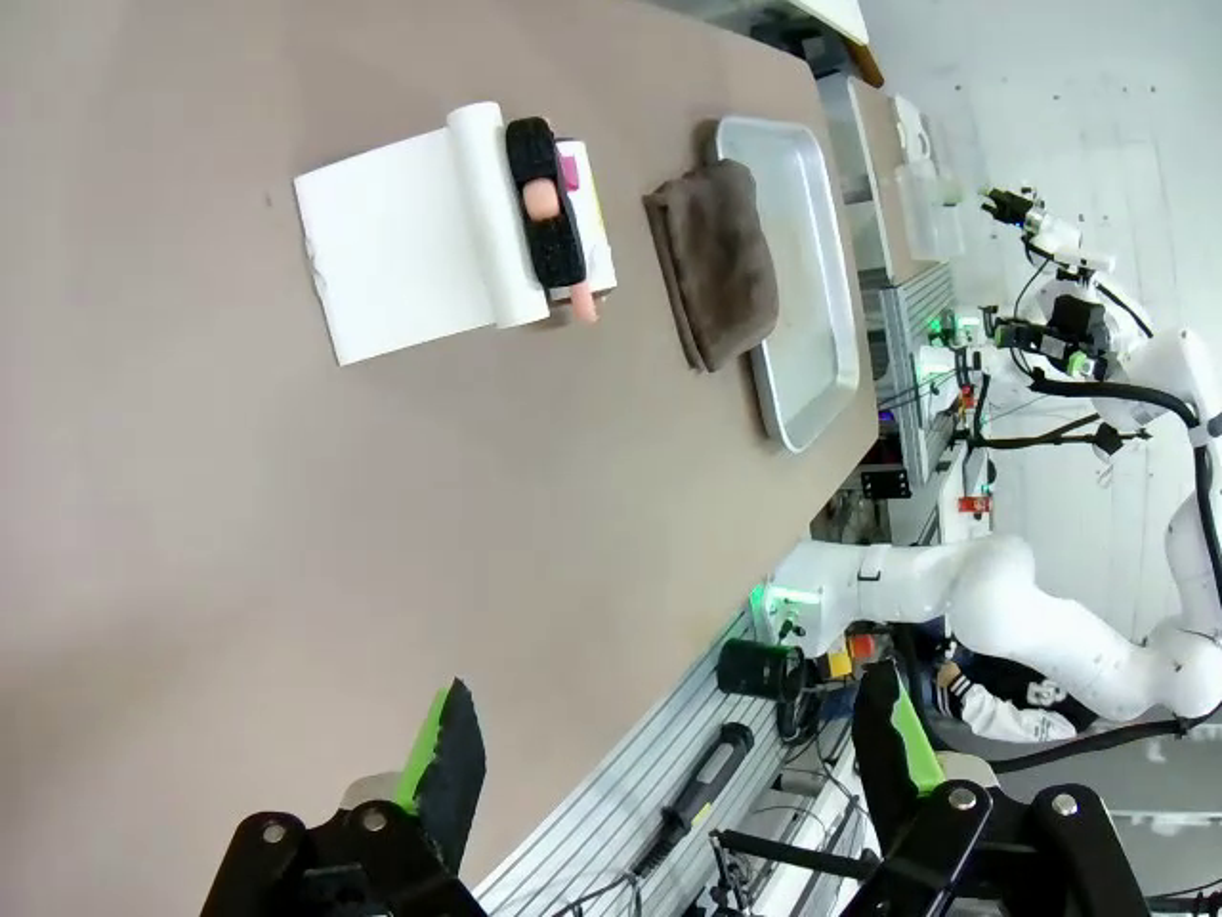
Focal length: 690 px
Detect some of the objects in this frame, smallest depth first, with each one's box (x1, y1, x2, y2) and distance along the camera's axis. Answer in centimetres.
1. white notebook: [294, 101, 550, 365]; 31.0 cm
2. brown folded cloth: [645, 160, 779, 371]; 59.8 cm
3. white tray: [714, 117, 861, 453]; 81.8 cm
4. black handled tool: [632, 722, 754, 879]; 89.8 cm

